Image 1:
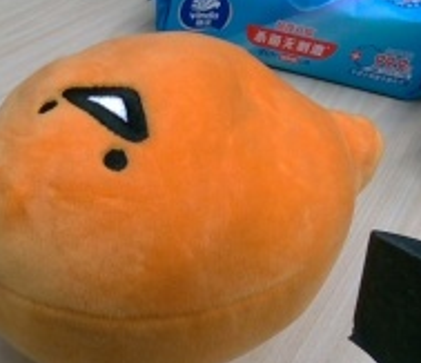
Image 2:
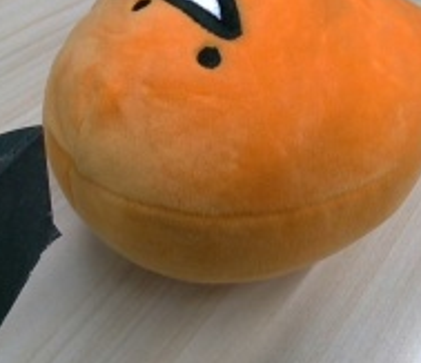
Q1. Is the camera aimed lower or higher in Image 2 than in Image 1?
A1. lower

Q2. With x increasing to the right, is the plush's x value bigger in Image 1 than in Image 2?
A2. no

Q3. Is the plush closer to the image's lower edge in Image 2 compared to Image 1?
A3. no

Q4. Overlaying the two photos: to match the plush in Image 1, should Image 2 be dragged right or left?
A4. left

